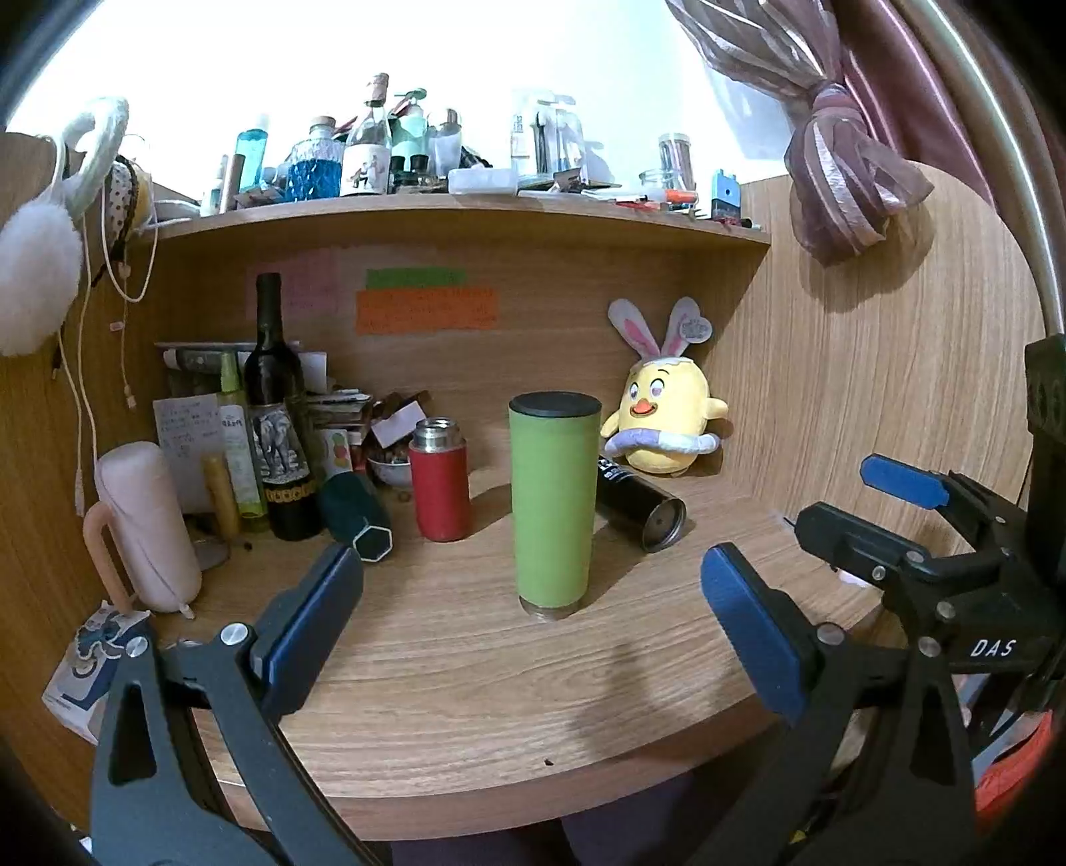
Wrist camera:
the red flask at <438, 490> physical width (cm) ... 6
greater camera distance (the wine bottle at <277, 427>, the tall green cup at <553, 503>) ... wine bottle
the cluttered shelf at <467, 214> compared to the wooden desk at <467, 680>, nearer ... wooden desk
far object the yellow plush chick at <663, 417> vs the dark green cup at <357, 517> ... yellow plush chick
